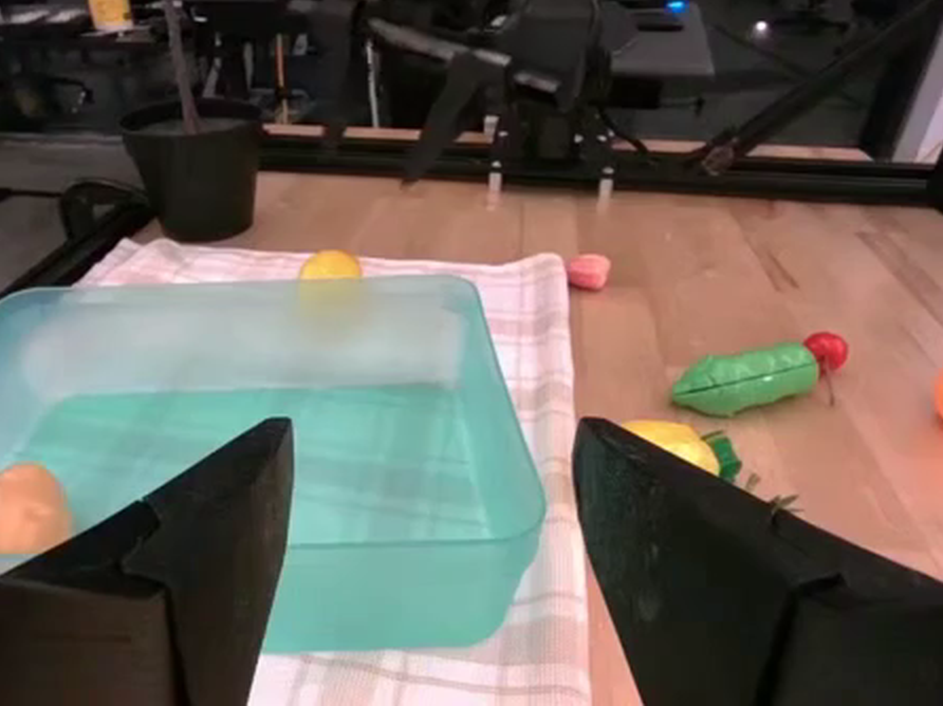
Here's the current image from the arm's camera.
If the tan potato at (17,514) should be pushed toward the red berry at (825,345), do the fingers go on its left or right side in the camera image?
left
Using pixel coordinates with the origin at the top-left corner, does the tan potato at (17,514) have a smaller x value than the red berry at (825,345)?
yes
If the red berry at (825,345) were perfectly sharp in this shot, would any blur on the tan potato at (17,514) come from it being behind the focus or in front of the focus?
in front of the focus
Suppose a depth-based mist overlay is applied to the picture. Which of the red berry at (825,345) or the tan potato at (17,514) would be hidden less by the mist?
the tan potato
